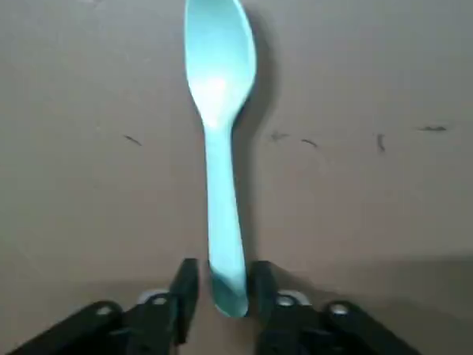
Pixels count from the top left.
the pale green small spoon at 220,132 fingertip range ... 2.9 inches
